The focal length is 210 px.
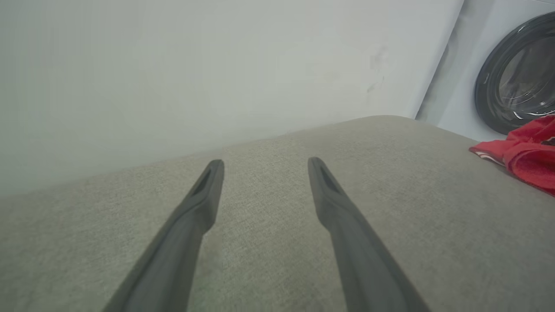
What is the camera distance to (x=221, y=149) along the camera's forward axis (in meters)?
0.286

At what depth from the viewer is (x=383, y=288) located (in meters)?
0.052

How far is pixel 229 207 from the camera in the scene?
0.181m

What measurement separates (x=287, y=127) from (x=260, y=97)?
117 millimetres

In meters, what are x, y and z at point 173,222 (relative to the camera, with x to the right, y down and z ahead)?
(-0.034, 0.024, 0.070)

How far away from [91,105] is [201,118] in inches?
6.44

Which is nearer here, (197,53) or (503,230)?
(503,230)

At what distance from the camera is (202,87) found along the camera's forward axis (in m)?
0.383

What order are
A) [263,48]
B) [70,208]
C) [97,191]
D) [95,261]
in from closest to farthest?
1. [95,261]
2. [70,208]
3. [97,191]
4. [263,48]

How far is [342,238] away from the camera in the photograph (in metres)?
0.067

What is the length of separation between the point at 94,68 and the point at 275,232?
0.330 meters

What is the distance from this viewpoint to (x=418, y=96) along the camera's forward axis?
35.06 inches

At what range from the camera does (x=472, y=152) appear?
33.1cm

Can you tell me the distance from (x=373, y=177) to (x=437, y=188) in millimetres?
70

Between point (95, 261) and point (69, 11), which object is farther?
point (69, 11)

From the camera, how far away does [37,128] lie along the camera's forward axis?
0.274 metres

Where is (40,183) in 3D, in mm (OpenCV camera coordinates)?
(-350, 50, 298)

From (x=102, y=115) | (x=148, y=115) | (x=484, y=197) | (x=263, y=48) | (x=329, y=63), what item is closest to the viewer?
(x=484, y=197)

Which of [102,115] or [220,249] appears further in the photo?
[102,115]

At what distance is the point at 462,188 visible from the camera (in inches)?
9.27

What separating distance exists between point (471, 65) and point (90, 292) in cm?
117.0

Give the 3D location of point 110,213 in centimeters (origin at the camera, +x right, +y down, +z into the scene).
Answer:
(-13.3, 5.1, 16.7)

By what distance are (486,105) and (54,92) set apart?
1.292 meters
